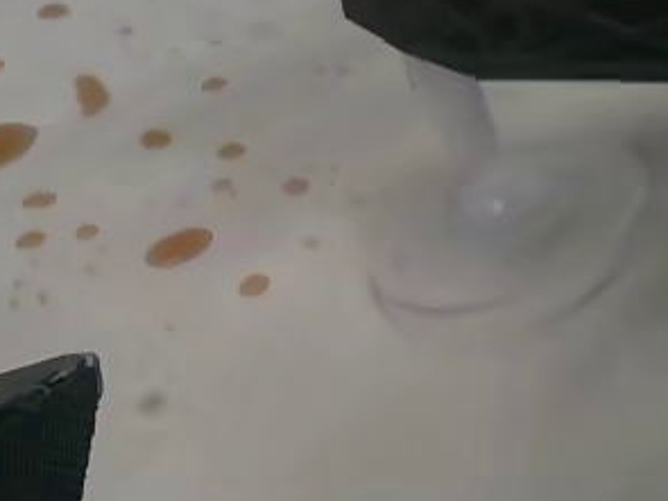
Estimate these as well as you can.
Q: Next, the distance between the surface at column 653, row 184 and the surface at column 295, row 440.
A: Looks like 0.120 m.
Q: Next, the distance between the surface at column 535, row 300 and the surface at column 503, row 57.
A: Looks like 0.063 m.
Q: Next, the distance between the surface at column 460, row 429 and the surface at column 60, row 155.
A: Looks like 0.150 m.
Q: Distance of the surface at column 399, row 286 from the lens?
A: About 0.215 m.
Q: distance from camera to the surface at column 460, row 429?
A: I'd say 0.182 m.
